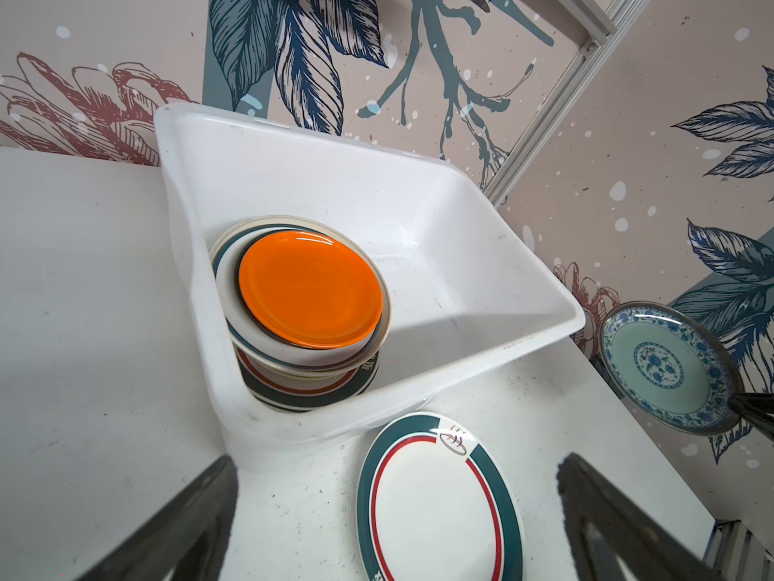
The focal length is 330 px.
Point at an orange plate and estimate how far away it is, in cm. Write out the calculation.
Position in the image: (309, 285)
Endpoints: (241, 259), (378, 320)
Apparent size = √((378 - 241)² + (320 - 259)²) = 150 px
Real size ≈ 15.0 cm
Distance = focal length · real size / apparent size = 330 · 15.0 / 150 = 33.0 cm
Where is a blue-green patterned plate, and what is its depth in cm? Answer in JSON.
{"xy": [667, 361], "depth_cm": 38.2}
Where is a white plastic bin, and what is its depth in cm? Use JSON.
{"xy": [481, 303], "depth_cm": 52.1}
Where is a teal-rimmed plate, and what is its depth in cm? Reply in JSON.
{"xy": [439, 527], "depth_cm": 30.7}
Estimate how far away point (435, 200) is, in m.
0.554
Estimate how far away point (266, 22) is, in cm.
41.3
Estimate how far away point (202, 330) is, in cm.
17.8
